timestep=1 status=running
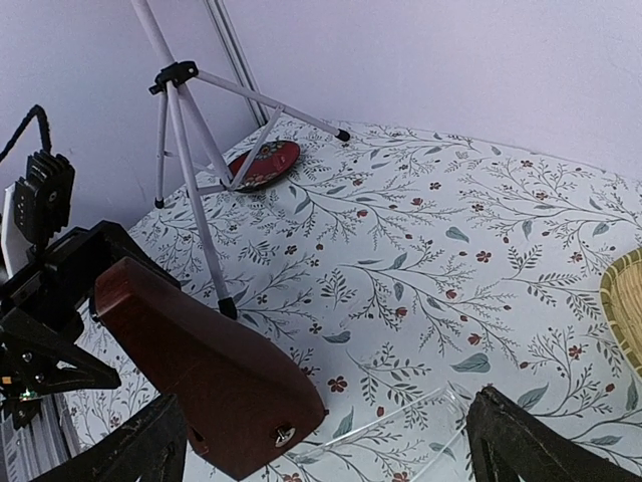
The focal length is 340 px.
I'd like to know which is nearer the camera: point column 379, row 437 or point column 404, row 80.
Point column 379, row 437

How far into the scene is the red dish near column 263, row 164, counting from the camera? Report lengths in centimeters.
Roughly 63cm

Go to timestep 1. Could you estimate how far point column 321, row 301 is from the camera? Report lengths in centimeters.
Roughly 36cm

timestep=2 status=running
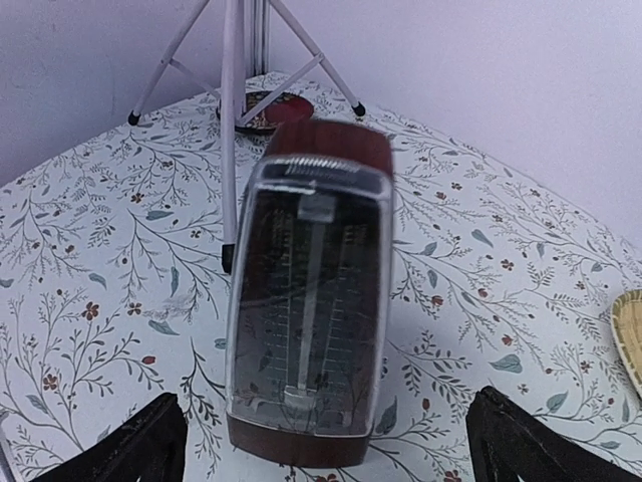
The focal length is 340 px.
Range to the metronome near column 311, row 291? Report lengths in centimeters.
Roughly 11cm

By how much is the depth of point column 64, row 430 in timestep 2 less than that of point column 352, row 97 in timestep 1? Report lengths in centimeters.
44cm

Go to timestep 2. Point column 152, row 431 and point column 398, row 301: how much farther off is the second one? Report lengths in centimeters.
Roughly 22cm

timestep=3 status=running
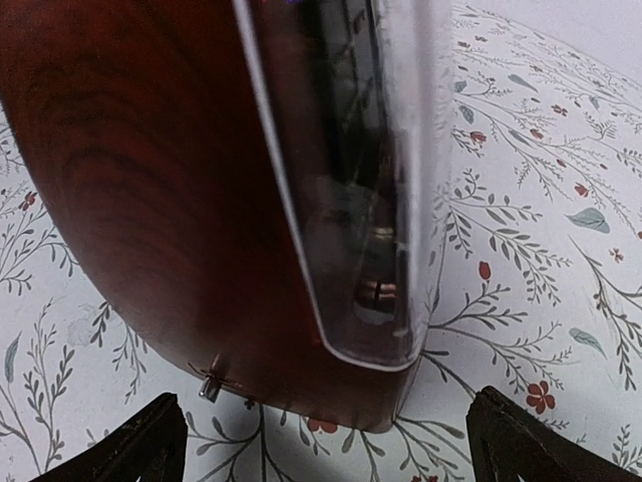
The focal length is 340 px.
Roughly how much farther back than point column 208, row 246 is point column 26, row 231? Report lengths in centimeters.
Roughly 11cm

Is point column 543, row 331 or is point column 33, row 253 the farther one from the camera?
Point column 33, row 253

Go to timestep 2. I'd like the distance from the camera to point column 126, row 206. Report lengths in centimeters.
Roughly 36cm

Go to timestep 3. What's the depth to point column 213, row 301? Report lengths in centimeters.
Roughly 7cm

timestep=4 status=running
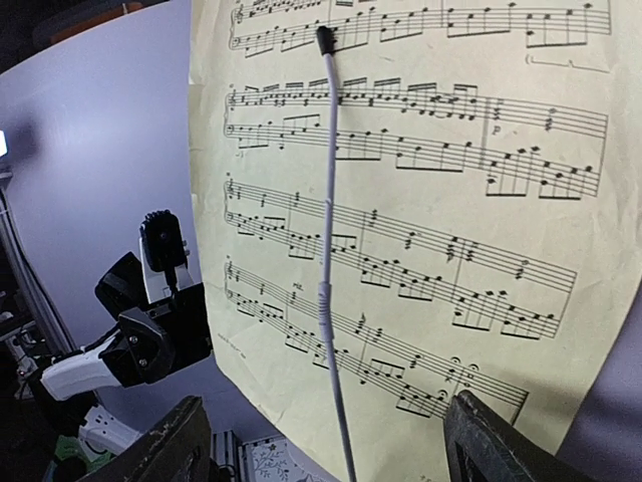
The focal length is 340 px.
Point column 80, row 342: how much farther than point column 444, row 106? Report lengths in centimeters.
Roughly 49cm

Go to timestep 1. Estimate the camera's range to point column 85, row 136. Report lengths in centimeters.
Roughly 56cm

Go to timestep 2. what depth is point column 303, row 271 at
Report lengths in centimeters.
Roughly 10cm

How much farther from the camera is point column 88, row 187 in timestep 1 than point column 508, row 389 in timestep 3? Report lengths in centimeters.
49cm

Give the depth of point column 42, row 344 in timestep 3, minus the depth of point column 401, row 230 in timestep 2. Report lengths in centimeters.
-24cm

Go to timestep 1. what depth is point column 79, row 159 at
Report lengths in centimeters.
Roughly 57cm

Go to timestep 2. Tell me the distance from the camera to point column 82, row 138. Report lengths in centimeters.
Roughly 51cm

